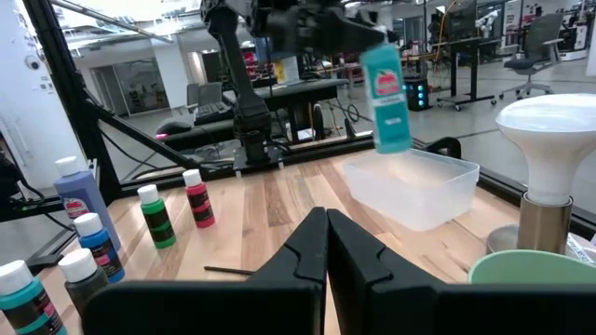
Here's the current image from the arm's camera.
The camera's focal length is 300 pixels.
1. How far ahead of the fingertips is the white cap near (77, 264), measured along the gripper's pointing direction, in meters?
0.145 m.
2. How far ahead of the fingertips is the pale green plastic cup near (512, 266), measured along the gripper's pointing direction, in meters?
0.064 m.
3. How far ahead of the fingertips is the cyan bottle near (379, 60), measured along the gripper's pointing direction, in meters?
0.303 m.
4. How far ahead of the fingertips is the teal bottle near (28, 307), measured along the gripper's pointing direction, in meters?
0.136 m.
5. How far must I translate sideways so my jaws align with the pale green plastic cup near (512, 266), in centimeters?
Probably 12.9 cm right.
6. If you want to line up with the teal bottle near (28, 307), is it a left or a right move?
Going by the photo, left.
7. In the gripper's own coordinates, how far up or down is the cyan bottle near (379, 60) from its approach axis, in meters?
It's 0.051 m up.
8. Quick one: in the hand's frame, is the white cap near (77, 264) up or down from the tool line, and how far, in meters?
Shift 0.136 m down.
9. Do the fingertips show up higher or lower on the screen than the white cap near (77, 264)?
In the image, the fingertips appear higher than the white cap near (77, 264).
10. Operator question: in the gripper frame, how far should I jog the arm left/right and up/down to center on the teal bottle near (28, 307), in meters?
Shift 0.281 m left and 0.180 m down.
